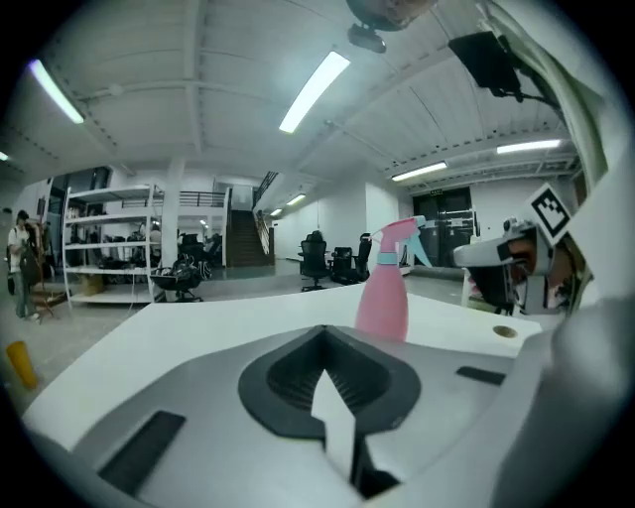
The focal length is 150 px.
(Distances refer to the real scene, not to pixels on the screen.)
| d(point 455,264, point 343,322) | 27 centimetres. |
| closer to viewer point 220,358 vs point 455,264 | Point 220,358. |
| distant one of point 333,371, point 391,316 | Point 391,316. |
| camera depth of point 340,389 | 8 centimetres. |
